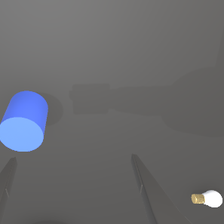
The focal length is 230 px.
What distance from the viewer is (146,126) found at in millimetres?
287

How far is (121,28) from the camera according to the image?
8.47 inches

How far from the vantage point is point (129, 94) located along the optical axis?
257 mm

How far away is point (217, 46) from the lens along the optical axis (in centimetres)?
24.1

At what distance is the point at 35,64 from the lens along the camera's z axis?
22.1cm

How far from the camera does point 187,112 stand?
0.930ft

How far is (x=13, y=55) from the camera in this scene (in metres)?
0.21

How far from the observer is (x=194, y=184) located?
36.5 centimetres

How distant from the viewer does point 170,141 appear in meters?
0.31
